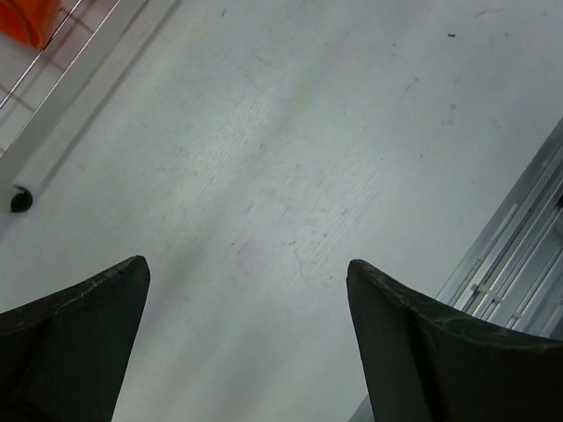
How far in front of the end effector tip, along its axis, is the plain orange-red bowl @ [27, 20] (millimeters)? Something like 176 millimeters.
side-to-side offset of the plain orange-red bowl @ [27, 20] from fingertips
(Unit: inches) Best guess: 6 inches to the left.
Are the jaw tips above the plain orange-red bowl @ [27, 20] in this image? No.
